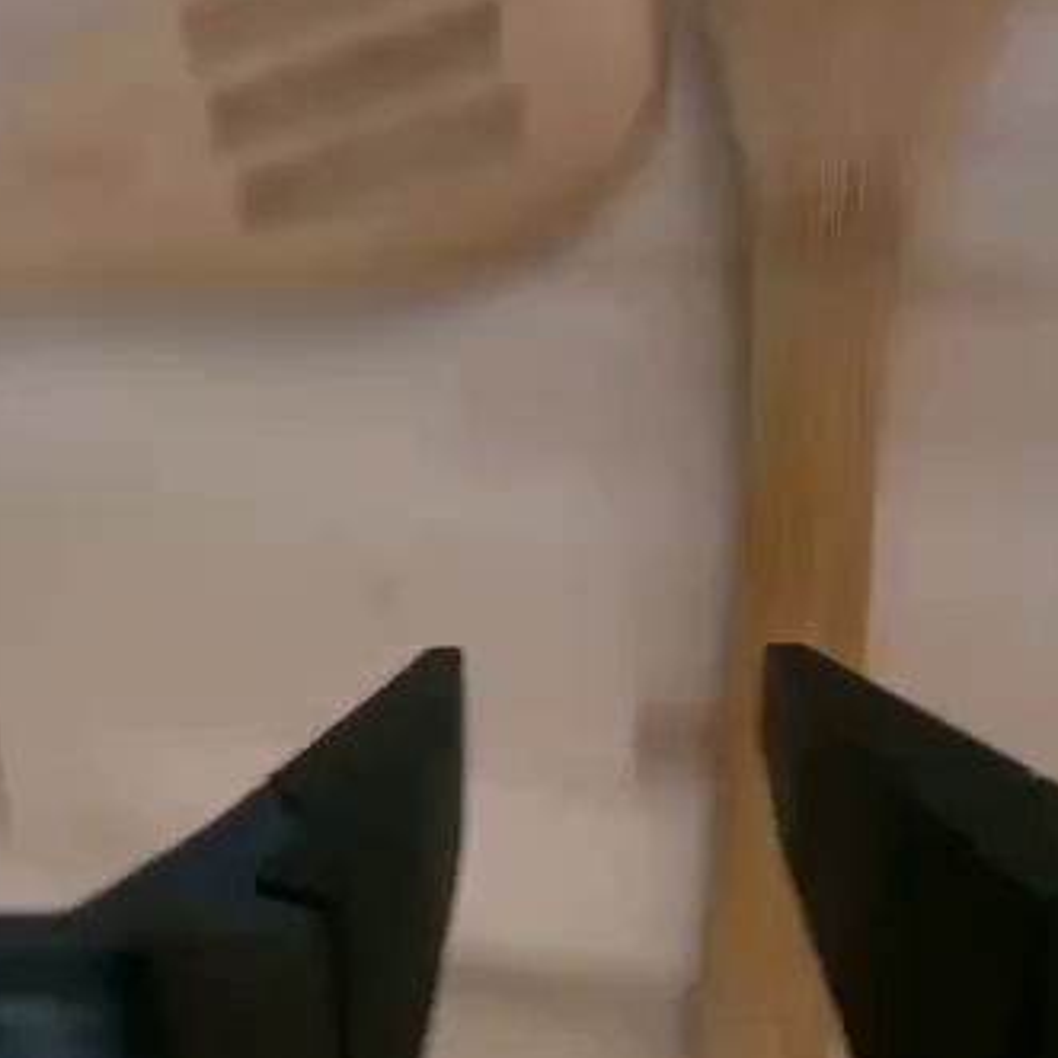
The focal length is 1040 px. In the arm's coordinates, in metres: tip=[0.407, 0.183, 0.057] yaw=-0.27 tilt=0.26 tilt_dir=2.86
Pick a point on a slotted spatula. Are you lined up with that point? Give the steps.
Slotted spatula: at (337, 91)
Going straight down, the gripper lands at: (699, 492)
Error right in the picture: about -0.057 m
Error up in the picture: about 0.059 m
Picture right, in the arm's axes = (cos(yaw), sin(yaw)) = (cos(-0.27), sin(-0.27)) = (0.964, -0.267)
Picture up, in the arm's axes = (-sin(yaw), cos(yaw)) = (0.267, 0.964)
Move = error right * picture right + error up * picture up = -0.057 * (0.964, -0.267) + 0.059 * (0.267, 0.964) = (-0.039, 0.072) m
Target = tip + move = (0.407, 0.183) + (-0.039, 0.072) = (0.368, 0.255) m
Distance to move = sqrt((-0.039)^2 + 0.072^2) = 0.082 m
Lined up (within 0.02 m)? 0.082 >= 0.02, so no
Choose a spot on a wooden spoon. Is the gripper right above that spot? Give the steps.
Wooden spoon: at (813, 410)
Going straight down, the gripper lands at: (699, 492)
Error right in the picture: about 0.016 m
Error up in the picture: about 0.015 m
Picture right, in the arm's axes = (cos(yaw), sin(yaw)) = (cos(-0.27), sin(-0.27)) = (0.964, -0.267)
Picture up, in the arm's axes = (-sin(yaw), cos(yaw)) = (0.267, 0.964)
Move = error right * picture right + error up * picture up = 0.016 * (0.964, -0.267) + 0.015 * (0.267, 0.964) = (0.019, 0.010) m
Target = tip + move = (0.407, 0.183) + (0.019, 0.010) = (0.426, 0.193) m
Distance to move = sqrt(0.019^2 + 0.010^2) = 0.021 m
Lined up (within 0.02 m)? 0.021 >= 0.02, so no
